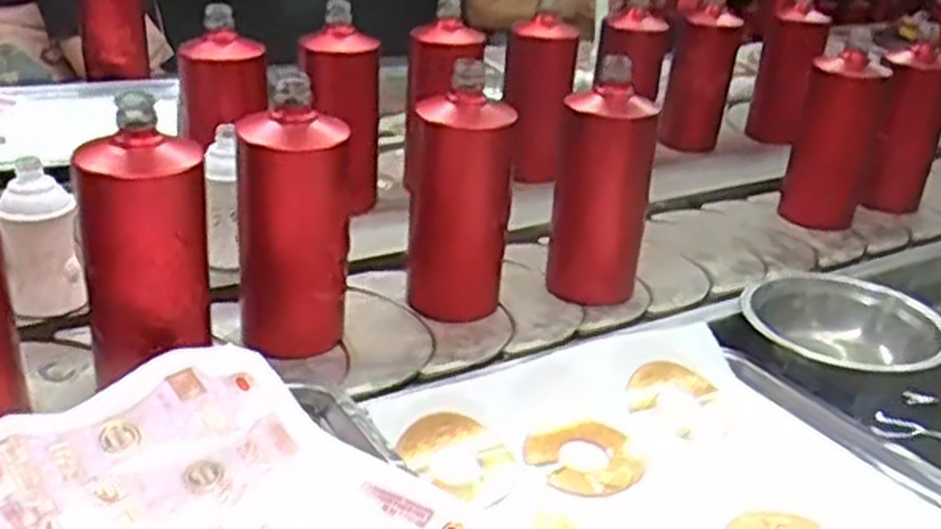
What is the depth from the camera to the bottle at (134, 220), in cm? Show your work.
Edges: (128, 90), (158, 354)
Actual span parallel to the image plane ≈ 18.2 cm
Apparent span = √((158 - 128)² + (354 - 90)²) = 266 px
Focal length ≈ 920 px
Distance from the camera = focal length × actual span / apparent span = 920 × 18.2 / 266 = 62.9 cm
